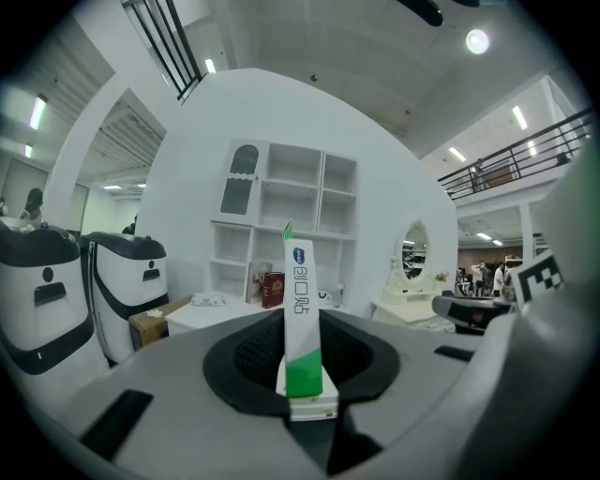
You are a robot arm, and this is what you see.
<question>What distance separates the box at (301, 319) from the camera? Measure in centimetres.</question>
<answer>9.5 cm</answer>
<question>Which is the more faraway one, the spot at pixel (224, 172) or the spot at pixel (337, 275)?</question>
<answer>The spot at pixel (337, 275)</answer>
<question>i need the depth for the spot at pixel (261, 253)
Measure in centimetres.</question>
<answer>113.6 cm</answer>
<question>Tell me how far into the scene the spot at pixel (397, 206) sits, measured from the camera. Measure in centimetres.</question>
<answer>128.8 cm</answer>
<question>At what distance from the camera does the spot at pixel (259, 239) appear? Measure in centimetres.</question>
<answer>113.1 cm</answer>
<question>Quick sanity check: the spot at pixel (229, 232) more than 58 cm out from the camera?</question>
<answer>Yes</answer>
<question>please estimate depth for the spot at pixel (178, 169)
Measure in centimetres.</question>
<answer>109.3 cm</answer>
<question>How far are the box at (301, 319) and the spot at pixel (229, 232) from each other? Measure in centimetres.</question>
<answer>118.0 cm</answer>
